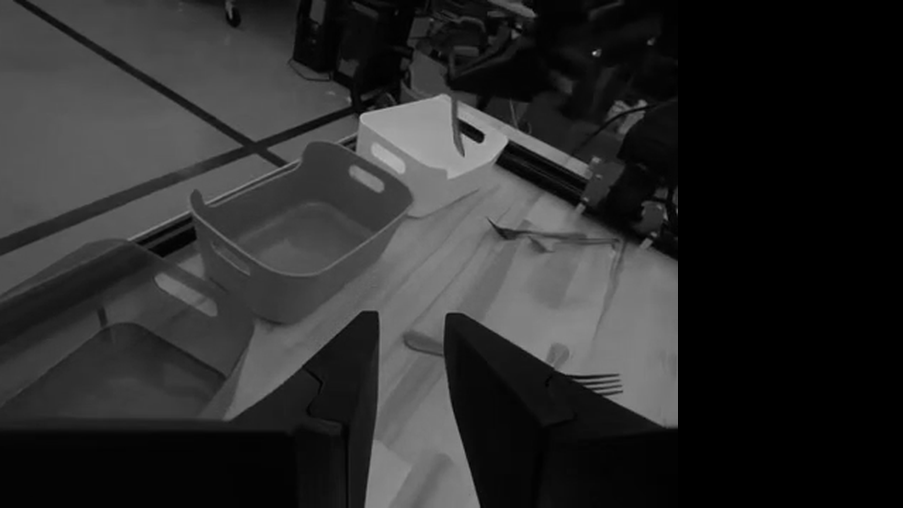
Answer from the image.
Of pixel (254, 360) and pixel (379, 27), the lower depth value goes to pixel (254, 360).
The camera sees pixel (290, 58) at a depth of 3.26 m.
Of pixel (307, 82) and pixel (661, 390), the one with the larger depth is pixel (307, 82).
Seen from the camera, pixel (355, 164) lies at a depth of 0.51 m.
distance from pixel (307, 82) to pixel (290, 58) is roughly 0.38 m
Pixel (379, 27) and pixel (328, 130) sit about 0.85 m from each other.
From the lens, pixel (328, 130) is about 2.59 m away.
